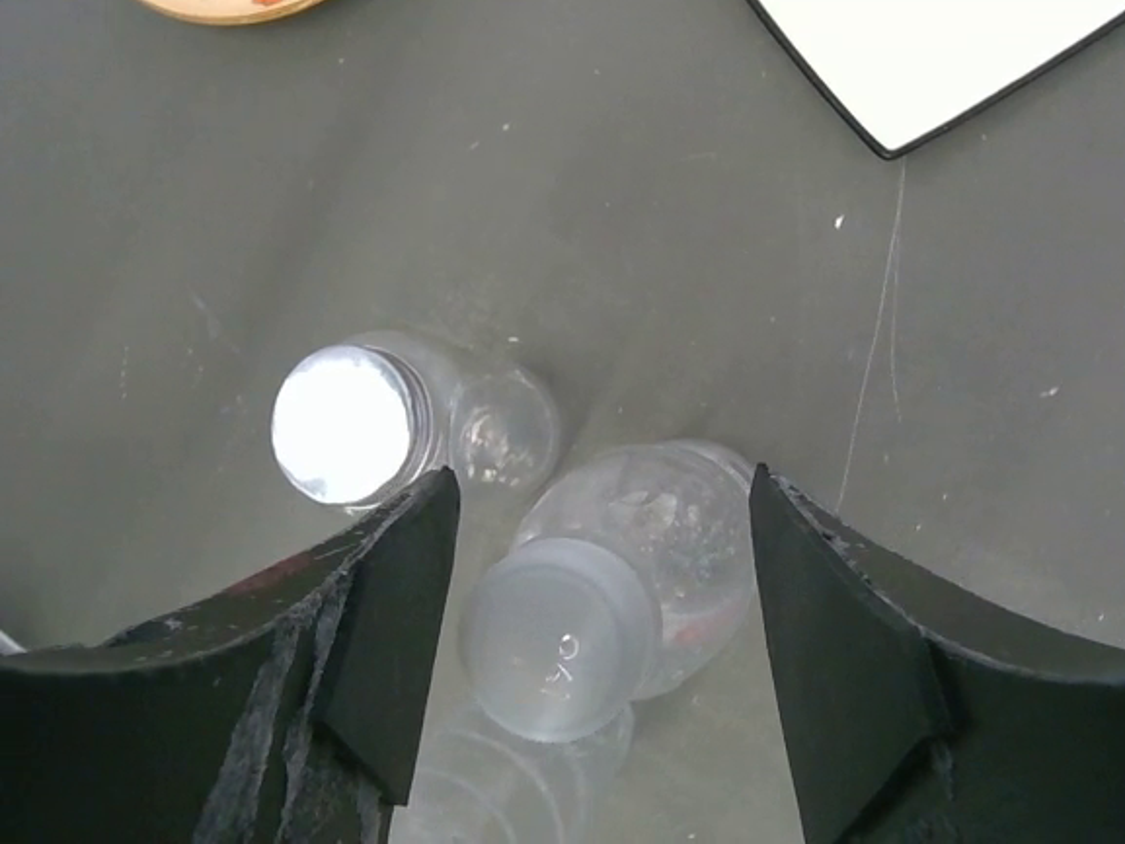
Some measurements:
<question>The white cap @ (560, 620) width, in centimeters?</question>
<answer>3.1</answer>
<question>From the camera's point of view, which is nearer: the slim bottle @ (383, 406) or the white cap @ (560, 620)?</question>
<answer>white cap</answer>
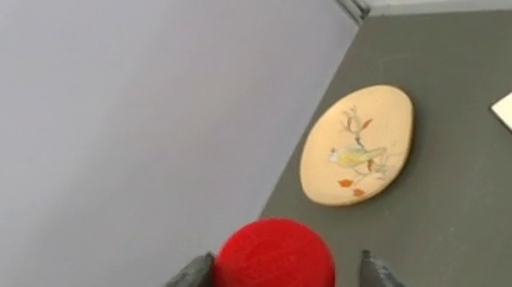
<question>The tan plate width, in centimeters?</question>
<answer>20.3</answer>
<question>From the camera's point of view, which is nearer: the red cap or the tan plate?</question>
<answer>red cap</answer>
